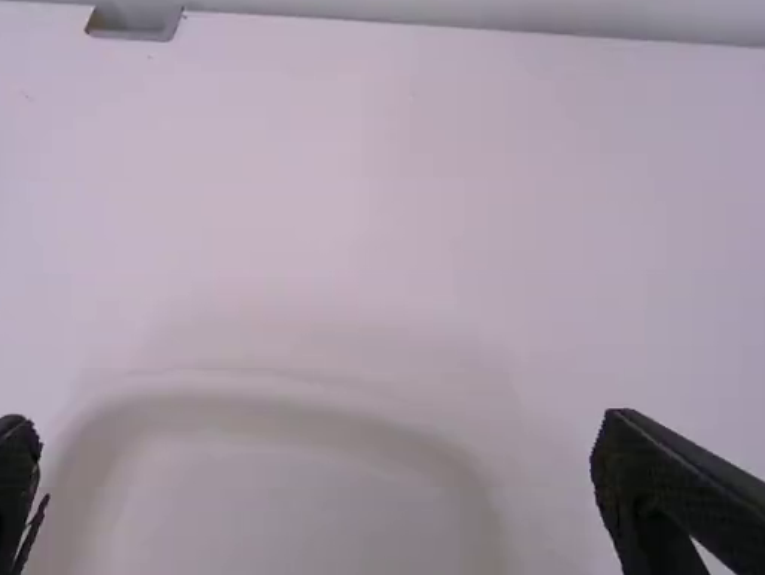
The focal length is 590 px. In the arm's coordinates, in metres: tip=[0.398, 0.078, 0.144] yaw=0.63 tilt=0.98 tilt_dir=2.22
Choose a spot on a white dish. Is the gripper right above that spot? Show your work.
White dish: pixel (285, 464)
Spot straight below the gripper: (340, 520)
Offset right in the image ≈ -0.023 m
Offset up in the image ≈ 0.023 m
Image right, in the arm's axes = (cos(yaw), sin(yaw)) = (cos(0.63), sin(0.63)) = (0.808, 0.589)
Image up, in the arm's axes = (-sin(yaw), cos(yaw)) = (-0.589, 0.808)
Move = offset right × image right + offset up × image up = -0.023 × (0.808, 0.589) + 0.023 × (-0.589, 0.808) = (-0.032, 0.005) m
Target = tip + move = (0.398, 0.078) + (-0.032, 0.005) = (0.366, 0.083) m
Length of the move = √((-0.032)² + 0.005²) = 0.032 m
Lined up (within 0.02 m)? 0.032 ≥ 0.02, so no
